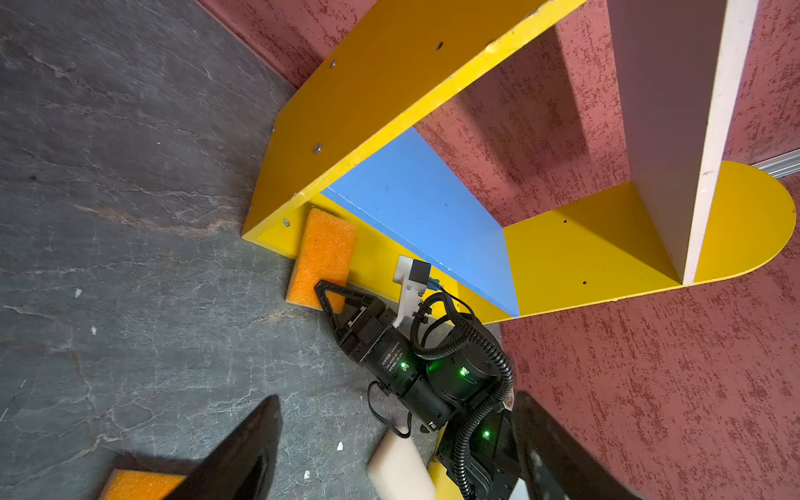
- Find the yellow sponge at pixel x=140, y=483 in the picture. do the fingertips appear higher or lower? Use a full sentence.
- The fingertips are higher in the picture.
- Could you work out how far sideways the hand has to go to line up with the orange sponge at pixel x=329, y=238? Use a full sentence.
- Relative to the jaws, the side-to-side position of the orange sponge at pixel x=329, y=238 is 3 in to the left.
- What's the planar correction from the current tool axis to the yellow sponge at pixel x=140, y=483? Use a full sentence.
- The gripper should go 7 in to the left and 5 in down.
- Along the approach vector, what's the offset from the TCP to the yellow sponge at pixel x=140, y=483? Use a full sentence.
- Along the tool axis, the yellow sponge at pixel x=140, y=483 sits beyond the tool tip by 2 in.
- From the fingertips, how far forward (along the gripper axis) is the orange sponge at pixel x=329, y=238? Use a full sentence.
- Ignoring sideways offset, the orange sponge at pixel x=329, y=238 is ahead of the fingertips along the gripper's pointing direction by 11 in.
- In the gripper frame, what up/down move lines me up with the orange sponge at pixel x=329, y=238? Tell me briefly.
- Go 3 in down.
